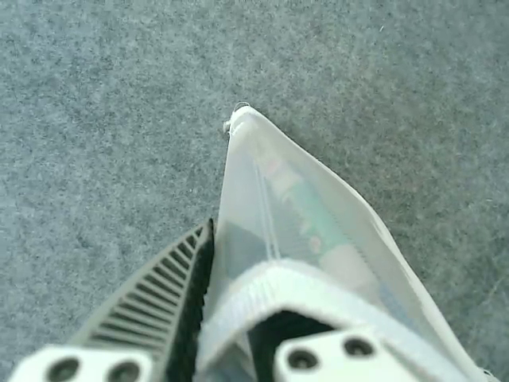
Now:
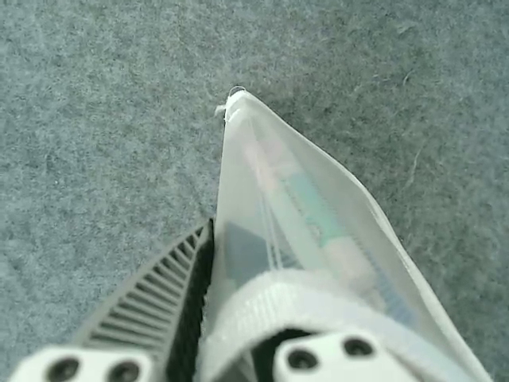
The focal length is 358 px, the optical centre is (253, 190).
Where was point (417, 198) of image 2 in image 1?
[485, 319]
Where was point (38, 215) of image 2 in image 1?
[162, 212]
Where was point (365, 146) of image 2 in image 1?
[459, 257]
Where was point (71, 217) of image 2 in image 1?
[189, 225]
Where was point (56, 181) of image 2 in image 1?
[190, 189]
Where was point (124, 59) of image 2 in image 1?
[289, 108]
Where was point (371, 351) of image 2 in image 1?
on the gripper
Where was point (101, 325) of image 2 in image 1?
on the gripper
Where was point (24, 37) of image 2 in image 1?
[216, 58]
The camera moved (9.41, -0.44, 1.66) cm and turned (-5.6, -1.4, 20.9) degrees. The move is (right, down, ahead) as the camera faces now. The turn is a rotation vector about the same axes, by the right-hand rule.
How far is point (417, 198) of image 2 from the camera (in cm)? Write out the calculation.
Match in image 1: (485, 319)
Lens distortion: small
Corrected for the turn = (485, 319) rotated by (5.6, 1.4, -20.9) degrees = (518, 192)
Shift in x = 518 - 417 = 101 px
Pixels from centre = 518 - 253 = 265 px
Depth = (focal length * move right - pixels from centre * move ahead) / shift = (358 * 9.41 - 265 * 1.66) / 101 = (3368.78 - 439.9) / 101 = 2928.88 / 101 = 29.0 cm
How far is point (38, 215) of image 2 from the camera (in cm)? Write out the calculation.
Match in image 1: (162, 212)
Lens distortion: small
Corrected for the turn = (162, 212) rotated by (5.6, 1.4, -20.9) degrees = (179, 207)
Shift in x = 179 - 38 = 141 px
Pixels from centre = 179 - 253 = -74 px
Depth = (focal length * move right - pixels from centre * move ahead) / shift = (358 * 9.41 - (-74) * 1.66) / 141 = (3368.78 - (-122.84)) / 141 = 3491.62 / 141 = 24.8 cm
